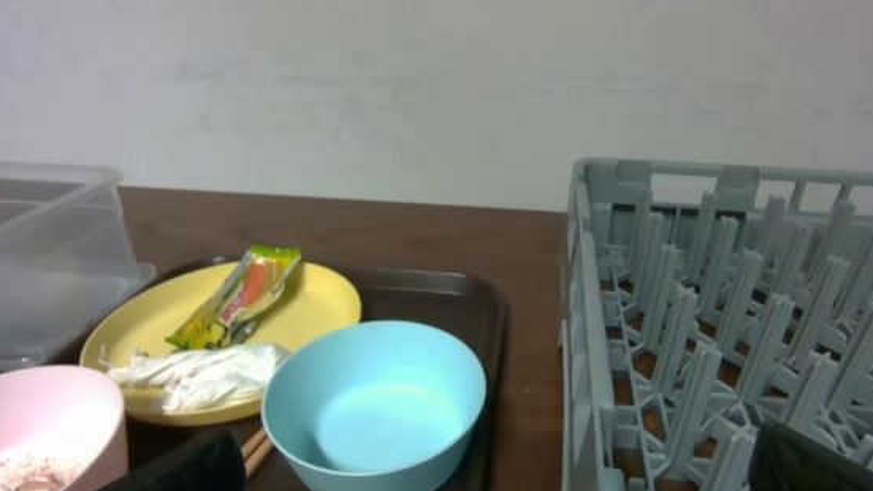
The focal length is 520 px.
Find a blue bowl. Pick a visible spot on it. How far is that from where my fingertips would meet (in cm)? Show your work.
Where the fingertips would meet: at (485, 471), depth ≈ 9.5 cm
Blue bowl: at (376, 415), depth ≈ 31.9 cm
Ahead = object depth - fingertip depth = 31.9 - 9.5 = 22.4 cm
Right of the fingertips ≈ -6.8 cm
Down from the fingertips ≈ 4.8 cm
Distance = sqrt(ahead^2 + right^2 + down^2) = sqrt(22.4^2 + (-6.8)^2 + 4.8^2) = 23.9 cm
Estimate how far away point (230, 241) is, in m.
0.522
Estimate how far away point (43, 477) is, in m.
0.266
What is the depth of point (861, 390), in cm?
32.8
